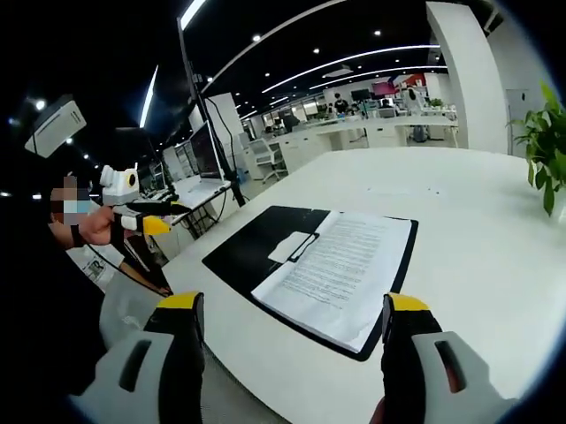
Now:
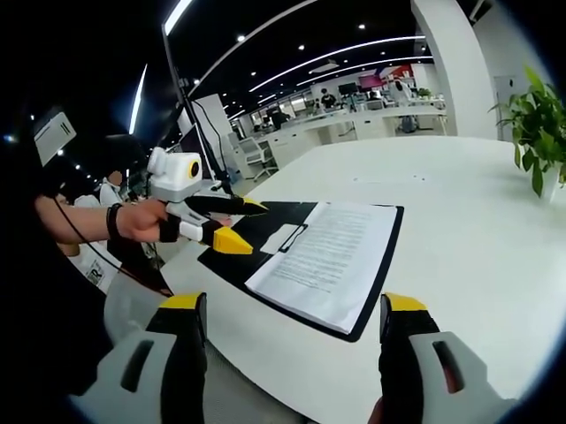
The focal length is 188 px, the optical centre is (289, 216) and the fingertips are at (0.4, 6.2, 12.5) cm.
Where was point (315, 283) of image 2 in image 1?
[326, 297]
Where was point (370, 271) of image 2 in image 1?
[383, 287]
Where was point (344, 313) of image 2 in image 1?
[355, 331]
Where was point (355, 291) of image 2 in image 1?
[368, 308]
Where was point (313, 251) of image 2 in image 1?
[325, 263]
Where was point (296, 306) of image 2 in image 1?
[306, 321]
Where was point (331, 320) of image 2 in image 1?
[341, 338]
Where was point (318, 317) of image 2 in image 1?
[328, 335]
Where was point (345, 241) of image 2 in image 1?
[358, 254]
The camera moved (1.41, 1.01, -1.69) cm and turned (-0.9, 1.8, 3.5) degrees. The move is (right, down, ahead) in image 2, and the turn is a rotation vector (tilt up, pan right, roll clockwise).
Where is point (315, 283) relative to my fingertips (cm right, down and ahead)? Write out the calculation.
Same point in image 1: (326, 297)
Lens distortion: small
With the camera's turn undone = (326, 297) rotated by (0.9, -1.8, -3.5) degrees = (324, 291)
Parallax in x = 324 - 315 = 9 px, too small to triangulate
Depth by eye: about 29.0 cm
Right of the camera: about 4.2 cm
Down from the camera: about 11.0 cm
From the fingertips = (right, down, depth) - fingertips = (4.2, 11.0, 29.0) - (0.4, 6.2, 12.5) = (3.8, 4.8, 16.5) cm
Would closing now pinch that exact spot? no
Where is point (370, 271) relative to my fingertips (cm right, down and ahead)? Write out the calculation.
Same point in image 1: (383, 287)
Lens distortion: too large to triangulate
Depth by eye: about 26.9 cm
Right of the camera: about 12.9 cm
Down from the camera: about 8.9 cm
From the fingertips = (right, down, depth) - fingertips = (12.9, 8.9, 26.9) - (0.4, 6.2, 12.5) = (12.5, 2.7, 14.4) cm
Would closing now pinch that exact spot? no
